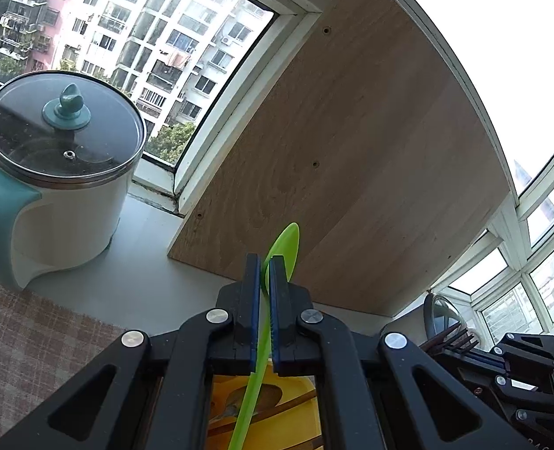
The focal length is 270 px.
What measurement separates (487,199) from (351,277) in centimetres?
32.1

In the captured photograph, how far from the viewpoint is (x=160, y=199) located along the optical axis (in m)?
0.388

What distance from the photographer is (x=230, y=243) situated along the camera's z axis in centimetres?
34.5

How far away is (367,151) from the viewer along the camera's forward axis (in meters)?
0.296

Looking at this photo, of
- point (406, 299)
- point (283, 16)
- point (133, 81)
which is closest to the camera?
point (283, 16)

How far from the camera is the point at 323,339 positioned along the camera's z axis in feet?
0.244

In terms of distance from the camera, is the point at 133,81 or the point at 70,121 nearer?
the point at 70,121

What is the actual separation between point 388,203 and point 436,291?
71.3 cm

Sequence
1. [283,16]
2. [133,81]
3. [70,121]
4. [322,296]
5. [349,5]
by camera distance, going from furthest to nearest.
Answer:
[322,296] > [133,81] > [283,16] > [349,5] > [70,121]

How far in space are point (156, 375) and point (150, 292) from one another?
0.258m

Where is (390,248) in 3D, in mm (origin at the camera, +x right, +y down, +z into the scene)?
(188, 41, 421)

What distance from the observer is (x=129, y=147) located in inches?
8.03

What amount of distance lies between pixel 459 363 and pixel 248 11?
0.386 m

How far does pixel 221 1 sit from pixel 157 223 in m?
0.314

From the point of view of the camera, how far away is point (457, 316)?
0.456m

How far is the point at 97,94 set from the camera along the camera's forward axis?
0.690 ft

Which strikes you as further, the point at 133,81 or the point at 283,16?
the point at 133,81

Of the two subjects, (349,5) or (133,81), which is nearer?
(349,5)

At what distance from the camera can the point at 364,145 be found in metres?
0.290

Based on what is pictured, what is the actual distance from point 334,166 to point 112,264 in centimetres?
28.8

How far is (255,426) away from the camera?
0.201m

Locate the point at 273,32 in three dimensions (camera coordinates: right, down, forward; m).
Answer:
(-0.001, -0.222, 0.257)

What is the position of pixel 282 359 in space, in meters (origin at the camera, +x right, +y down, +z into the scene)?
(0.002, 0.040, 0.073)
